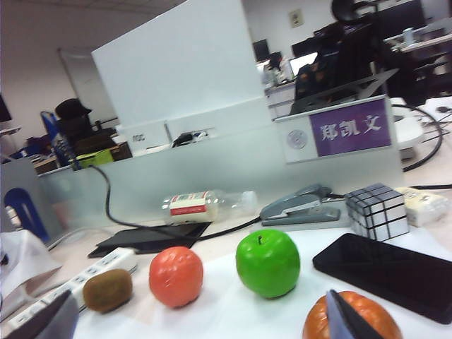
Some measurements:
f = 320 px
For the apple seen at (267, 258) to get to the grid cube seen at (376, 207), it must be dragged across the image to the right.
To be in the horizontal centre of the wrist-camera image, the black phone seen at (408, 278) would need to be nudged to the left.
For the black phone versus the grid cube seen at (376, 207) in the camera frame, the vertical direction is down.
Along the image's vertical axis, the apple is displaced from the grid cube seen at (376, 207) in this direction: down.
